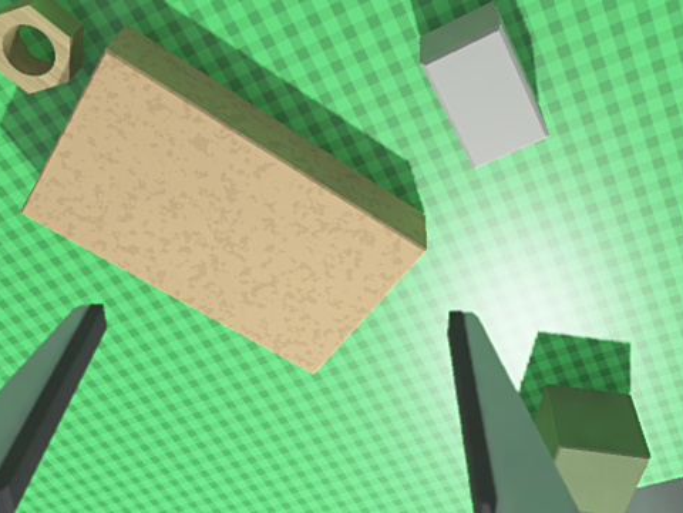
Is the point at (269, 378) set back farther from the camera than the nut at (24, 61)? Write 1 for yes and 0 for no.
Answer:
1
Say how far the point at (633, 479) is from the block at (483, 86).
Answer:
I get 17.0 centimetres.
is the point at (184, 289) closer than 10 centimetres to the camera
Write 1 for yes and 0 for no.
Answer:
0
